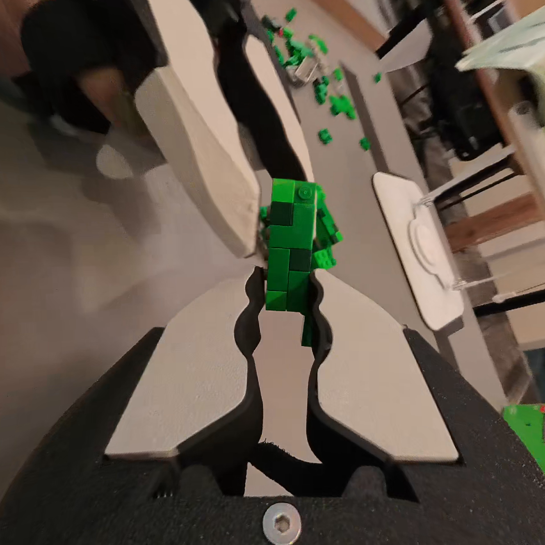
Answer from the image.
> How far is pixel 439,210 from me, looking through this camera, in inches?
112.5 in
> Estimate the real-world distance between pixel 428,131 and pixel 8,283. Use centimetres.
275.4 cm
